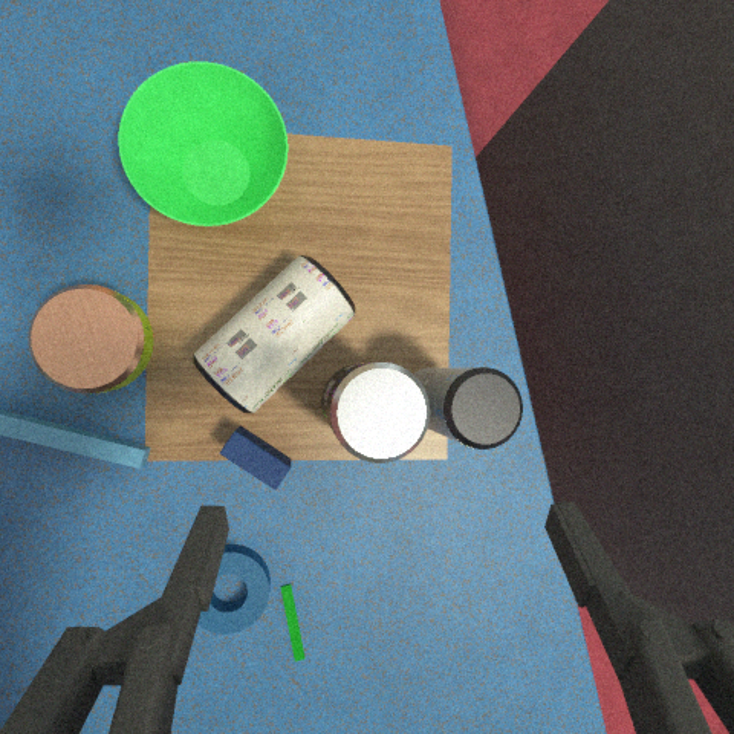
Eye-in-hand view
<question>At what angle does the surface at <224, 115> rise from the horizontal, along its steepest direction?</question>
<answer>57°</answer>
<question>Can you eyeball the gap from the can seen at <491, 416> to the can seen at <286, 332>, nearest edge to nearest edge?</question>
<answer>7 cm</answer>
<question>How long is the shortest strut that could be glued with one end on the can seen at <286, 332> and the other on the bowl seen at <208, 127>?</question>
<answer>5 cm</answer>
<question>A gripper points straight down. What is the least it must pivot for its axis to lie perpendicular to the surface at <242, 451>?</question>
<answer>0°</answer>
